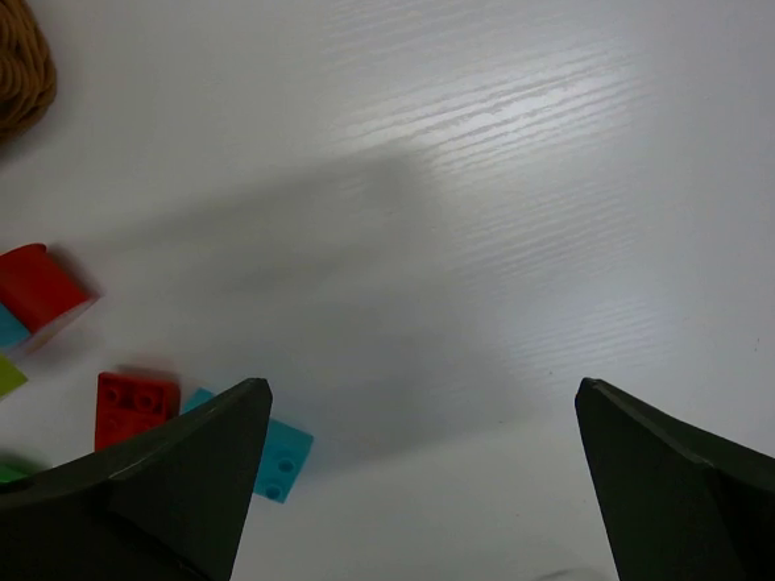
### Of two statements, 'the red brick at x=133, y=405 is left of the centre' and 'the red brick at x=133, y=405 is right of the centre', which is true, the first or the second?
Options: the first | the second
the first

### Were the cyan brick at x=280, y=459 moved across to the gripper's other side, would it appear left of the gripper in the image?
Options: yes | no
no

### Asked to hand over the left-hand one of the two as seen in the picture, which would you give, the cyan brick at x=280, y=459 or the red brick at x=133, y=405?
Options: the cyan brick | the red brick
the red brick

